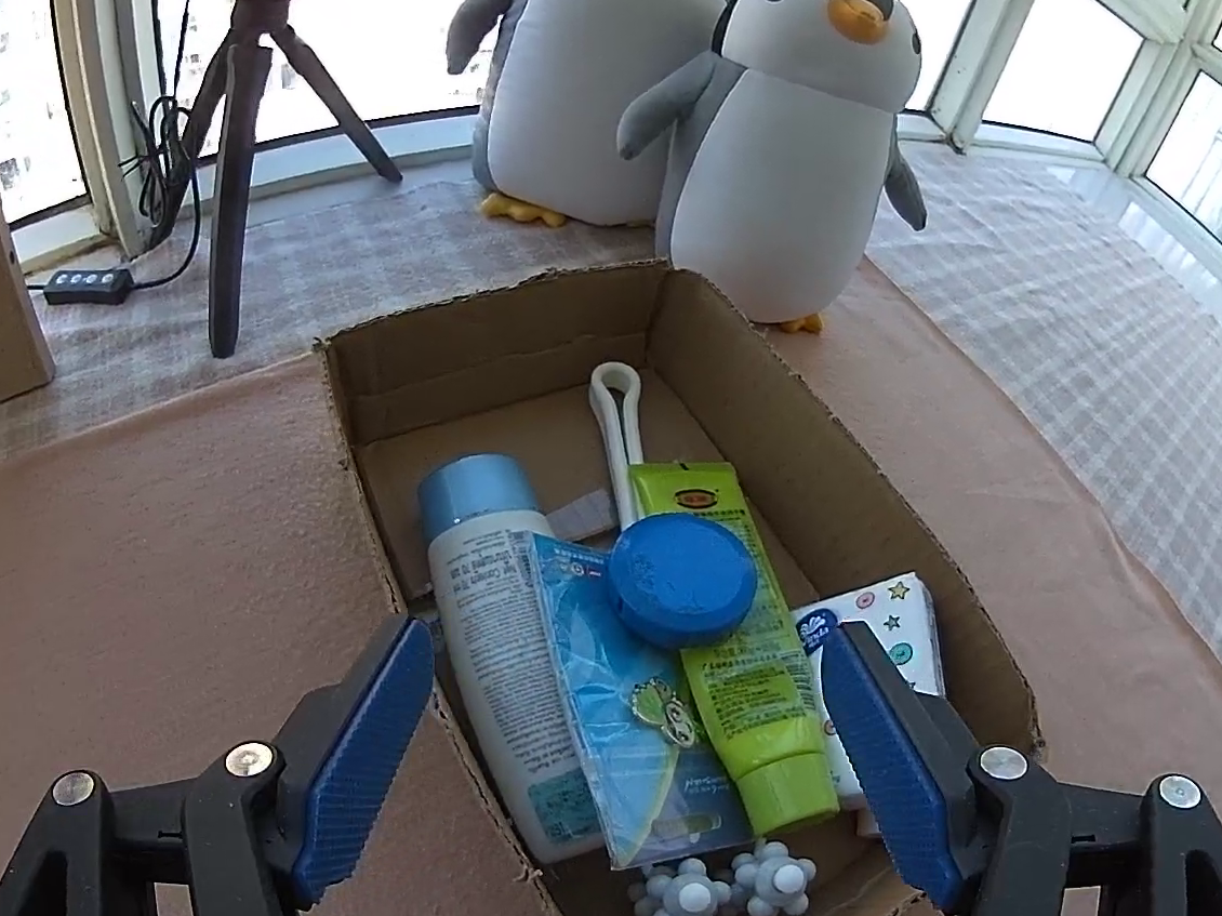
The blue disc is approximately 1.9 inches in width.
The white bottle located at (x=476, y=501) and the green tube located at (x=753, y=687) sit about 4.4 inches from each other.
